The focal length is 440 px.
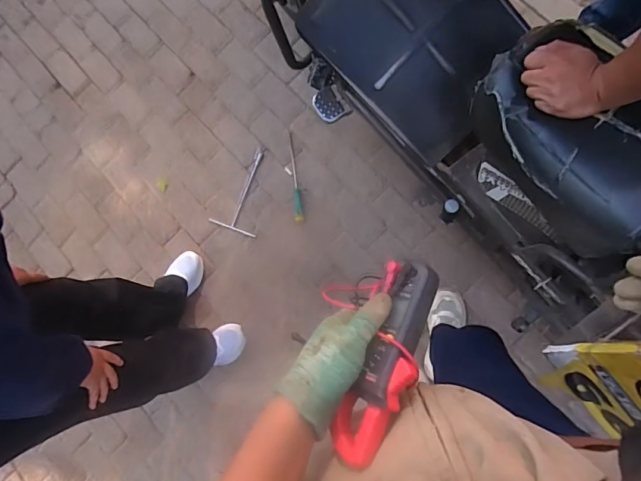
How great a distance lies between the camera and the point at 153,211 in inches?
63.17

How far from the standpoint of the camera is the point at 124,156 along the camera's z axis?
1.642 meters

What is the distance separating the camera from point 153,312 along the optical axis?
1.346m

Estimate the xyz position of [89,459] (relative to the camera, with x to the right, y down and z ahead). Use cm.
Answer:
(-80.5, 76.2, 154.8)

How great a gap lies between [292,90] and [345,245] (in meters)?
0.560

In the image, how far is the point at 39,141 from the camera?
1.686 m

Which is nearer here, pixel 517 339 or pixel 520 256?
pixel 520 256

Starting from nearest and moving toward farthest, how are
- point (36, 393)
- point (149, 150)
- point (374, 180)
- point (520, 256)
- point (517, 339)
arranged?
point (36, 393), point (520, 256), point (517, 339), point (374, 180), point (149, 150)

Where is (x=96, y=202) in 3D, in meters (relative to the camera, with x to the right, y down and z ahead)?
(-0.825, -0.140, 1.641)

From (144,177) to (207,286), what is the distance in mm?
470

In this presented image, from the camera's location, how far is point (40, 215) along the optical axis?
1.680 meters

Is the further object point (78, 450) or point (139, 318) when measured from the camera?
point (78, 450)

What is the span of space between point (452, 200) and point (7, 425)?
0.972 meters

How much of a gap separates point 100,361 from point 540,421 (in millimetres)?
887

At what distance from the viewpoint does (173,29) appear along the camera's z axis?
162.9 centimetres

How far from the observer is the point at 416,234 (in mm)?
1423

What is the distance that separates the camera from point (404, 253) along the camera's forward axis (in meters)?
1.439

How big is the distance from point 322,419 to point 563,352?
45.5 centimetres

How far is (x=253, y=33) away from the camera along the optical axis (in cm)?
156.8

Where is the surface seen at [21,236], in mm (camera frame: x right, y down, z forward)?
(-1134, -17, 1684)

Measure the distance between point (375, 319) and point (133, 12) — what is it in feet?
5.668

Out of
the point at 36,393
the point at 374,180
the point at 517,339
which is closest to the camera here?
the point at 36,393

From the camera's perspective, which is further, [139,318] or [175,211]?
[175,211]
